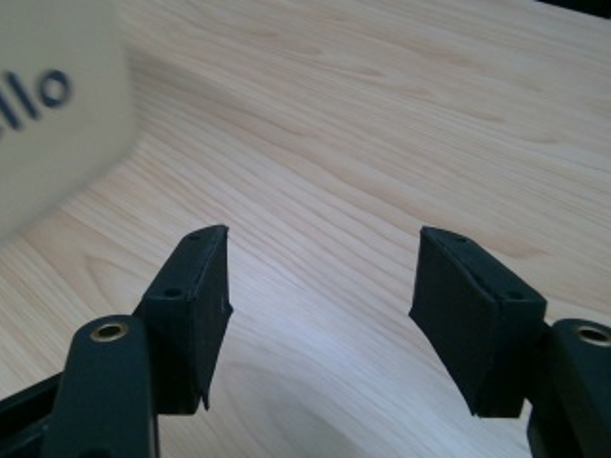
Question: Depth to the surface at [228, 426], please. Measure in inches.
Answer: Its depth is about 5.2 inches.

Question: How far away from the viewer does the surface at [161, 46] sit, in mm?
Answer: Depth: 295 millimeters.

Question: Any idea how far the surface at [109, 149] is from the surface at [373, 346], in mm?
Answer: Around 156 millimeters.

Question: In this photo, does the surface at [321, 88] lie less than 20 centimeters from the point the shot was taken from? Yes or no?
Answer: no

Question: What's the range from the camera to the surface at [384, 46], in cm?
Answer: Somewhere near 32.0 centimeters.

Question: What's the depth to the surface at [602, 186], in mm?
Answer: It's roughly 230 millimeters from the lens.

